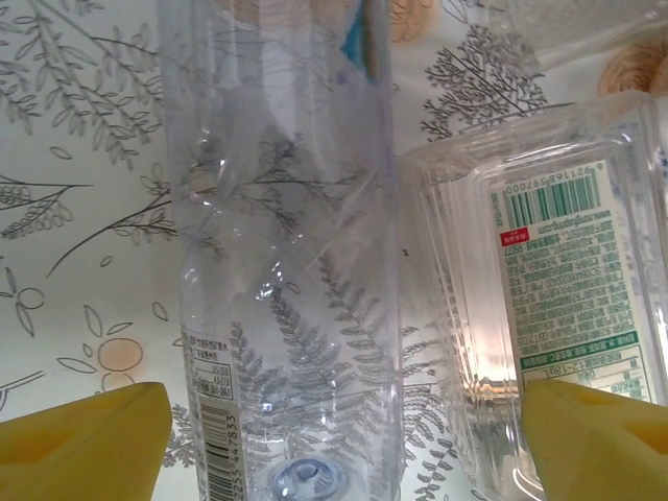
Operator: distance from camera to the point at x=471, y=357, in cm? Tell me briefly.
Robot: The distance from the camera to the point at x=471, y=357 is 15.3 centimeters.
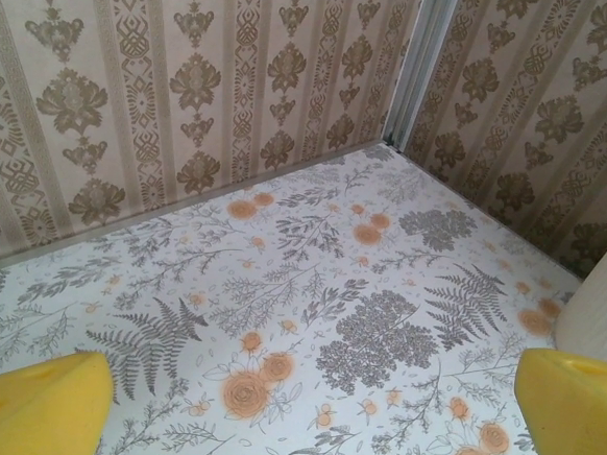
Operator: distance from camera to the point at x=139, y=145, in cm? Tell me briefly.
Robot: The distance from the camera to the point at x=139, y=145 is 50.6 centimeters.
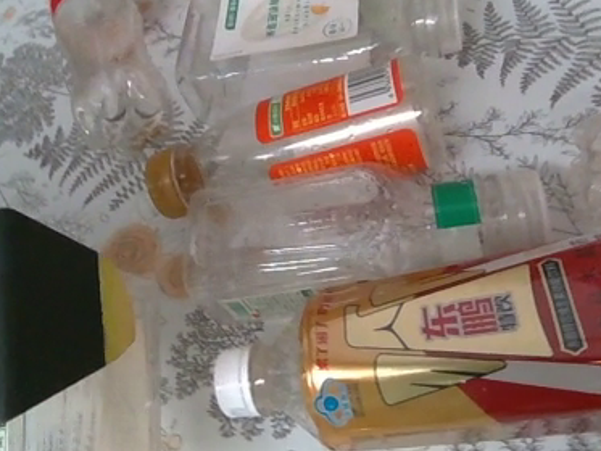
Operator: distance from camera to the point at x=490, y=414, in cm? Tell me briefly.
Robot: The distance from the camera to the point at x=490, y=414 is 22.5 centimeters.
